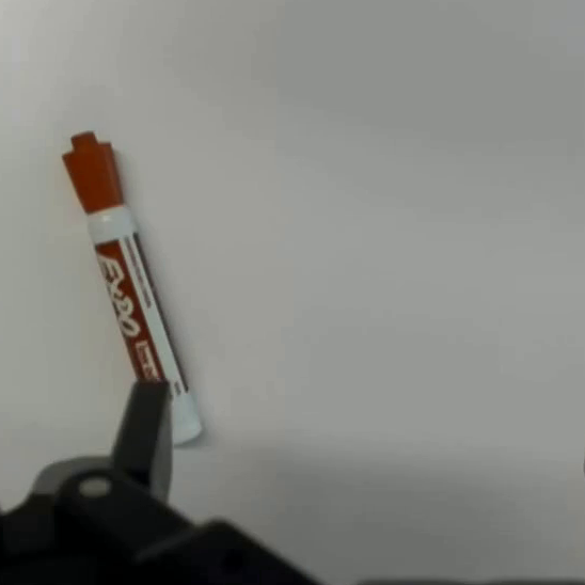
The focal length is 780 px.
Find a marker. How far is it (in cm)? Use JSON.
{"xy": [90, 161], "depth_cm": 28.1}
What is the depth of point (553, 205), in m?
0.326
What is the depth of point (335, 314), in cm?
31.7
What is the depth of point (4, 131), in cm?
28.4
